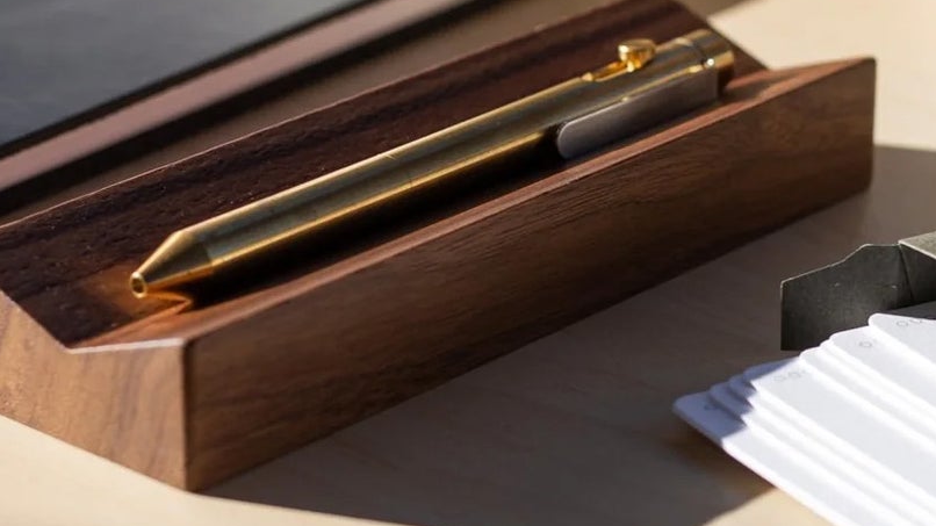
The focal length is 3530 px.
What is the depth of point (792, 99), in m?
0.65
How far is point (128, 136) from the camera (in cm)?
68.6
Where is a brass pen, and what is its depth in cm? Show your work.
Pixel: (448, 160)
Endpoints: (131, 281), (731, 50)
Apparent size = sqrt((731 - 131)**2 + (281 - 50)**2) = 643 px
Real size ~ 11.4 cm
Depth = focal length * real size / apparent size = 3530 * 11.4 / 643 = 62.6 cm
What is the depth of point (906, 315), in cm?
59.7
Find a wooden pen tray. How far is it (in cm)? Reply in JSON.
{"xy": [401, 275], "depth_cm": 59.1}
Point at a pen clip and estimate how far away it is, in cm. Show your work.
Pixel: (639, 112)
Endpoints: (556, 148), (718, 77)
Apparent size = sqrt((718 - 556)**2 + (148 - 77)**2) = 177 px
Real size ~ 3.2 cm
Depth = focal length * real size / apparent size = 3530 * 3.2 / 177 = 63.8 cm
